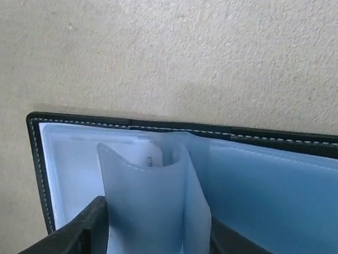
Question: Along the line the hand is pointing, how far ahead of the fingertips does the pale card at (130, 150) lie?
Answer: 17 millimetres

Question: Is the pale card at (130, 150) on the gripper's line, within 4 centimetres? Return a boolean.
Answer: true

